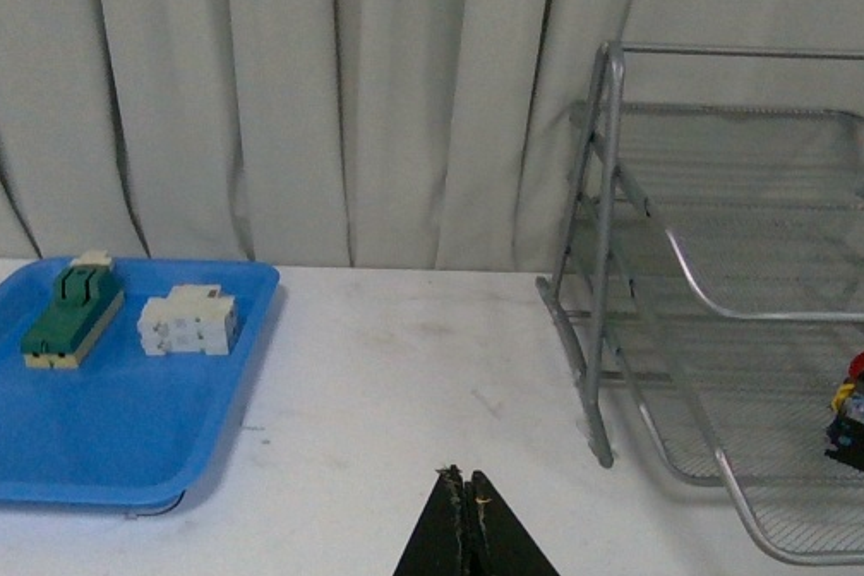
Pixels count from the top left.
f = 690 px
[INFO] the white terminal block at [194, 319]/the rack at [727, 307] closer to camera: the rack
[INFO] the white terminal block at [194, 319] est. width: 8.3 centimeters
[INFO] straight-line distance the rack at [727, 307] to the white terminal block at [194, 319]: 41.6 centimeters
